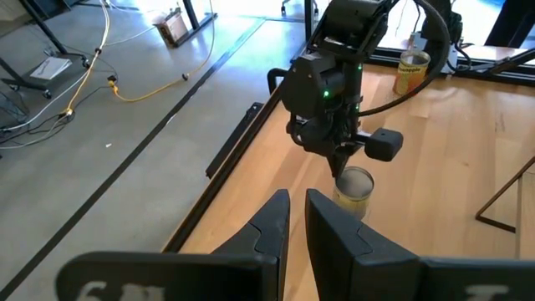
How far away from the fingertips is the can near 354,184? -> ~38.5 cm
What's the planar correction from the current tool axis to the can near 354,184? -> right by 13.4 cm, down by 15.5 cm
